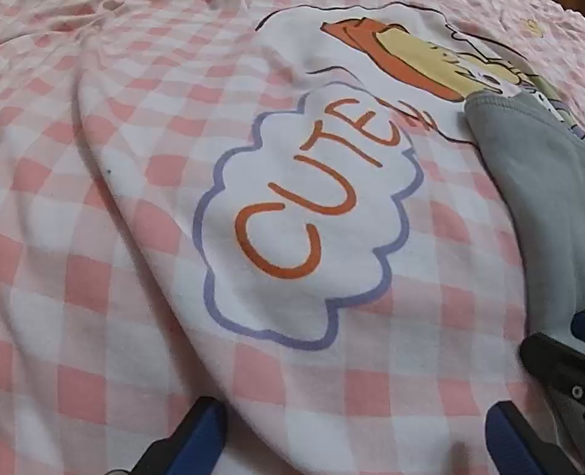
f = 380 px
Give the depth of pixel [461, 267] relative to the camera. (Unit: cm) No need to be exact.
around 13 cm
Which is at a greater distance from the camera, pixel [95, 254] or pixel [523, 21]?
pixel [523, 21]
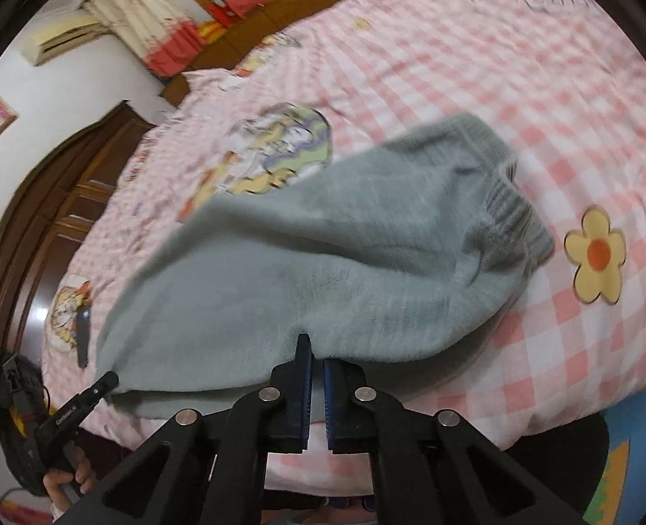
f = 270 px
Give the depth of pixel [234, 316] relative to the camera. (Unit: cm) No need to be exact.
around 19 cm
Which is at a greater distance from the camera, pixel [178, 221] or pixel [402, 87]?
pixel [178, 221]
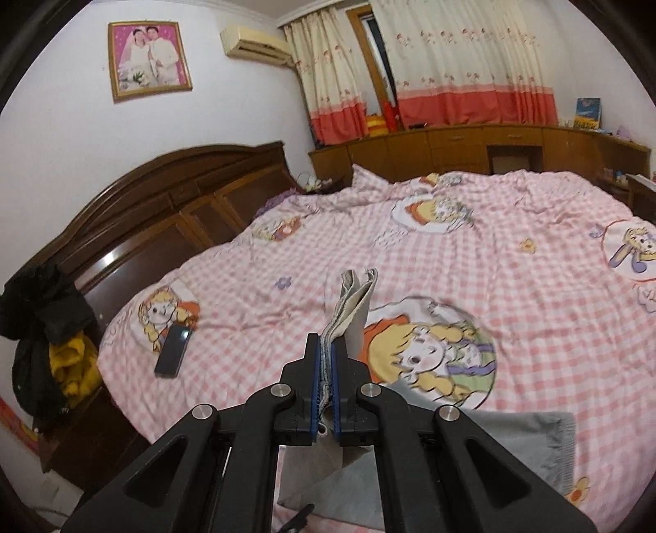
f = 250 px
Give the depth of pixel [462, 176] relative to the camera. (Unit: cm) No need to be exact.
around 111 cm
Which is at a greater distance from the camera, pixel [422, 170] or pixel [376, 332]?
pixel [422, 170]
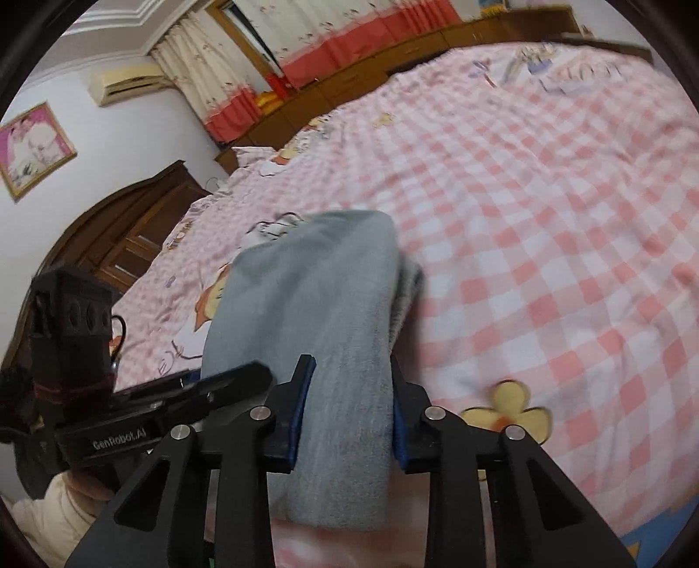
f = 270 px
Give the depth of pixel [535, 388] relative to the camera. (Unit: cm) No need to be exact.
around 10 cm
Which is at a greater distance from the camera, pixel [350, 402] or pixel [324, 97]?
pixel [324, 97]
